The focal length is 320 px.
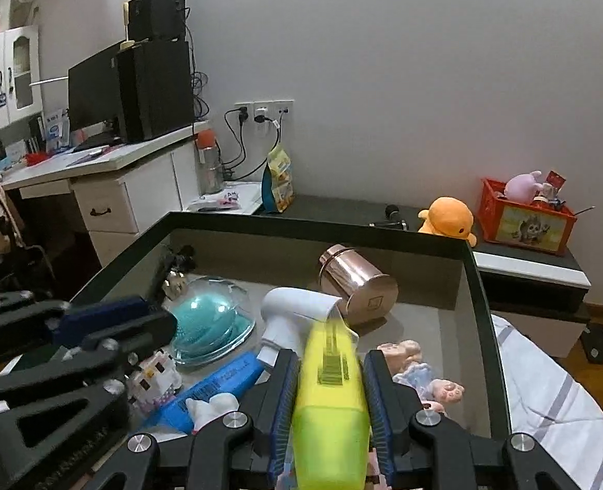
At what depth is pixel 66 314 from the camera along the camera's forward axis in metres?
0.12

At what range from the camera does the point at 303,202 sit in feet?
4.03

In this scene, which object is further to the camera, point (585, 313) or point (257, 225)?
point (585, 313)

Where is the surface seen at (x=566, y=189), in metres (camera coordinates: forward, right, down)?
(0.915, 1.014, -0.252)

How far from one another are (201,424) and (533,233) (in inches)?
43.34

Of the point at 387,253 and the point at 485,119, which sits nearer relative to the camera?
the point at 387,253

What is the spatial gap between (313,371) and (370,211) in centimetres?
106.9

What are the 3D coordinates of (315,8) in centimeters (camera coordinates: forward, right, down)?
(91.4, 2.9, -85.5)

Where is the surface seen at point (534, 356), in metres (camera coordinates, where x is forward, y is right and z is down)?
(0.185, 0.177, 0.081)

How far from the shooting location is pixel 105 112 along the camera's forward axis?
3.837 feet

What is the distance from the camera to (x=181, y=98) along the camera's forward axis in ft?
3.55

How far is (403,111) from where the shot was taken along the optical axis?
3.339 ft

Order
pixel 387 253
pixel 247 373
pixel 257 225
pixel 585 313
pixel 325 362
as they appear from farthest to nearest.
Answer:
pixel 585 313 > pixel 257 225 > pixel 387 253 > pixel 247 373 > pixel 325 362

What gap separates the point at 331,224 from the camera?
26.1 centimetres

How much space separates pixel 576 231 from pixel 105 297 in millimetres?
1496

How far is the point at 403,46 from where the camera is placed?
904 millimetres

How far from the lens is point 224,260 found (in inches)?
11.63

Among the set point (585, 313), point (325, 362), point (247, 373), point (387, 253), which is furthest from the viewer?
point (585, 313)

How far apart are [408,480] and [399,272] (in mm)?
205

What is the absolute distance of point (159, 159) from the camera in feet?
3.29

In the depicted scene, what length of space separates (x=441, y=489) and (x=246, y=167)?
4.373 ft

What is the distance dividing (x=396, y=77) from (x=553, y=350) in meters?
1.12

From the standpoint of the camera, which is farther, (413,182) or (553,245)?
(413,182)
